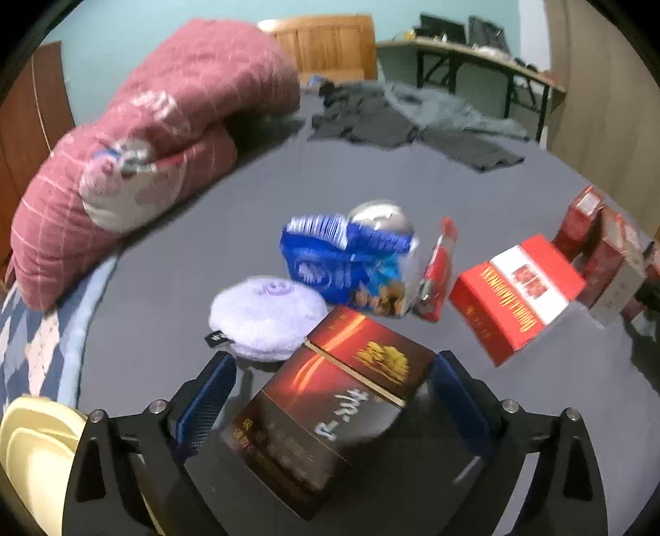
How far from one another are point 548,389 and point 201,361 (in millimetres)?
237

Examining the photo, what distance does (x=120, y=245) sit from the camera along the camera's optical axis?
0.26 m

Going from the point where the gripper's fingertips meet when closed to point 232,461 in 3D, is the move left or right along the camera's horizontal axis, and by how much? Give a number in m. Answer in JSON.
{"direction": "left", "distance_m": 0.062}

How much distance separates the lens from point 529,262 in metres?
0.15

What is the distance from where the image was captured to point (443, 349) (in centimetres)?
15.0

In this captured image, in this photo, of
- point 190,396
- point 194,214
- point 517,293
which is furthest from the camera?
point 194,214

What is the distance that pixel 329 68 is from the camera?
44.99 inches

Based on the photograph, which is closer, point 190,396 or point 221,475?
point 190,396

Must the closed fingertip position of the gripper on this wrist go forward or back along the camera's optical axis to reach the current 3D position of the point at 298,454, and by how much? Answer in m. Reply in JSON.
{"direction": "back", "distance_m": 0.041}

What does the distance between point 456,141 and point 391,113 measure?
0.13 m

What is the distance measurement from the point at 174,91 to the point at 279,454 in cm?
37.1

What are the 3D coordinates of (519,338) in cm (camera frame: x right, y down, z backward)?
(10.1, 3.3, -11.6)

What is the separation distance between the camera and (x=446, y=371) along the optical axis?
0.10m

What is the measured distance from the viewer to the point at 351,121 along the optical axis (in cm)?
39.6

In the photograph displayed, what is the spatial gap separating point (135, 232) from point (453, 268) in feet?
1.27

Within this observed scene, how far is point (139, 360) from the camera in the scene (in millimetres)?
158

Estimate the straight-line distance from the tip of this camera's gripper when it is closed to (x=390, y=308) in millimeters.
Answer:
47

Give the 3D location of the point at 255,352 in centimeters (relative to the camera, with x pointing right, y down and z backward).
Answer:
(-4.4, 4.0, -13.1)

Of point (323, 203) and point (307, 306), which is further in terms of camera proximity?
point (323, 203)

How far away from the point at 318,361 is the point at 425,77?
181.7cm

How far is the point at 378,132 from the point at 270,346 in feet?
1.18

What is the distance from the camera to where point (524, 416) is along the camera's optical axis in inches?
2.26

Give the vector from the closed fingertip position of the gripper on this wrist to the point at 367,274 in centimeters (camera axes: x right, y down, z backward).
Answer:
(1.7, -3.7, -1.2)

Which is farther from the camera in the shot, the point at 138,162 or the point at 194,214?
the point at 194,214

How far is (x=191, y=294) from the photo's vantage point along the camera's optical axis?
0.652 ft

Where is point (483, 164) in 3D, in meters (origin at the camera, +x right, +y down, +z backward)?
(0.199, -0.157, -0.290)

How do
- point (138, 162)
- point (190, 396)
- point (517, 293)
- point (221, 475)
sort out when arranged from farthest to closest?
point (138, 162) > point (517, 293) > point (221, 475) > point (190, 396)
